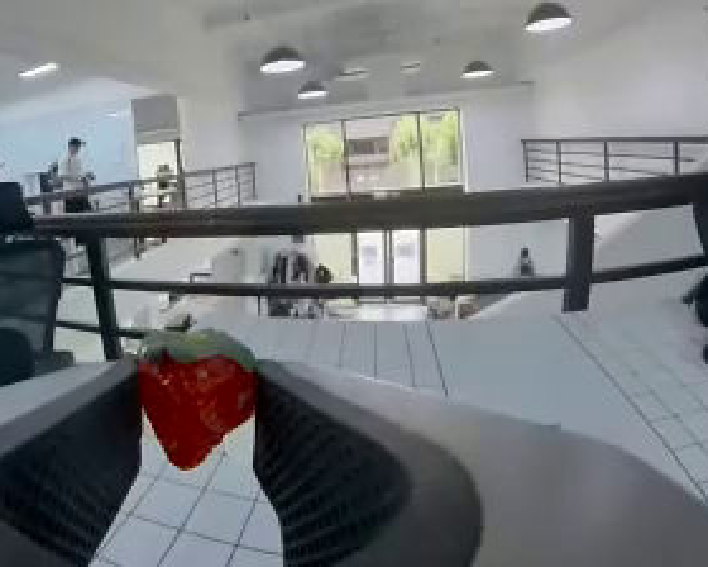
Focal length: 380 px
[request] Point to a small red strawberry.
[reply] (193, 401)
